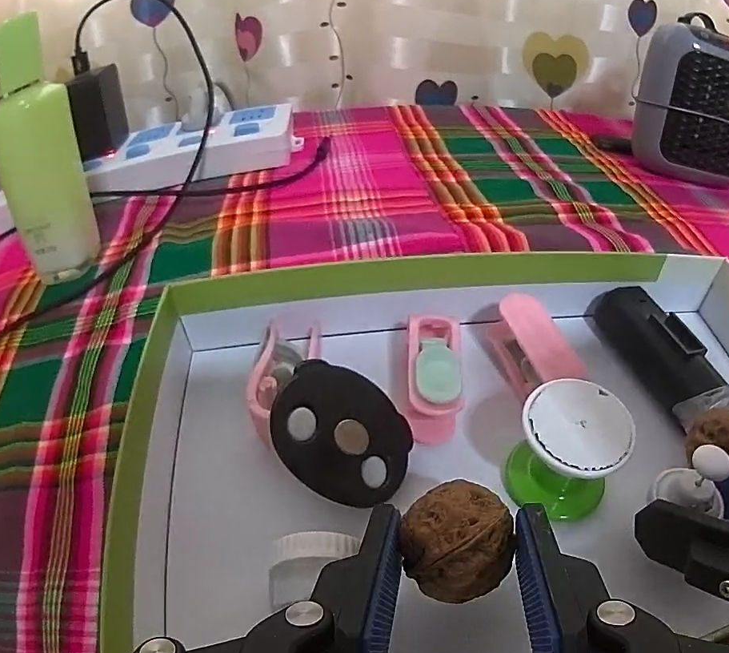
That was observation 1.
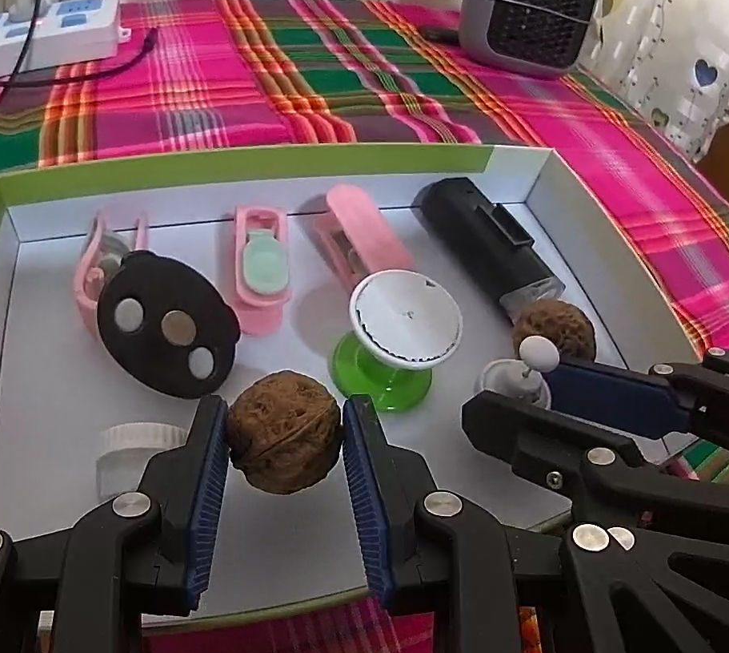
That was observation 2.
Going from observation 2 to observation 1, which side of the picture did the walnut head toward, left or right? right
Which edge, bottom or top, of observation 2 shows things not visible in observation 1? bottom
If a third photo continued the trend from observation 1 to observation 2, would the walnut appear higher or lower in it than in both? higher
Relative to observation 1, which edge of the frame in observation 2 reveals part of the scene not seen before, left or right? right
